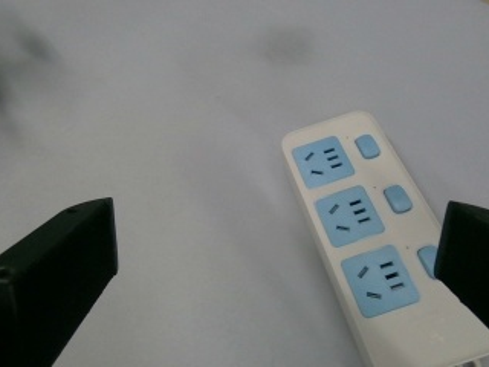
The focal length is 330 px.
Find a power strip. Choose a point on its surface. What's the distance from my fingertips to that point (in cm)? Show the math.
Where the fingertips would meet: pixel (267, 202), depth ≈ 11.2 cm
Power strip: pixel (373, 222), depth ≈ 20.3 cm
Forward = object depth - fingertip depth = 20.3 - 11.2 = 9.1 cm
Right of the fingertips ≈ 7.2 cm
Down from the fingertips ≈ 1.7 cm
Straight-line distance = √(forward² + right² + down²) = √(9.1² + 7.2² + 1.7²) = 11.7 cm
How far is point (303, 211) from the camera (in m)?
0.22
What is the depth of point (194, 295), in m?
0.23
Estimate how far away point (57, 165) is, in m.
0.30
